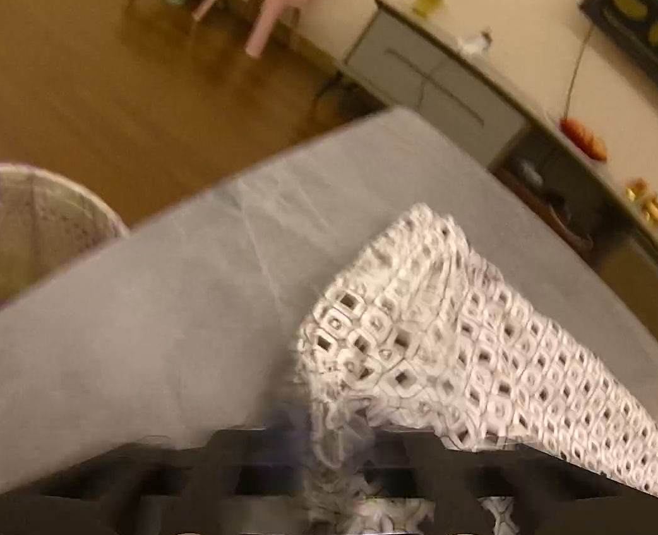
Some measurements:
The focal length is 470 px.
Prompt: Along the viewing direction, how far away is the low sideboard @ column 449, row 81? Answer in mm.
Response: 1422 millimeters or so.

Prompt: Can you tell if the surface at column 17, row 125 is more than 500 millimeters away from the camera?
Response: Yes

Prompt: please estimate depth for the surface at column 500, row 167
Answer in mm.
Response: 1494 millimeters.

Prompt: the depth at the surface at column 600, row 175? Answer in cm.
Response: About 135.8 centimeters from the camera.

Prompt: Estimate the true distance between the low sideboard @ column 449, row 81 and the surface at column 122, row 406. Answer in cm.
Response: About 151.4 centimeters.

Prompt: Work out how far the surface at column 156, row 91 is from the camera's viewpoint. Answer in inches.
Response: It's 48.1 inches away.

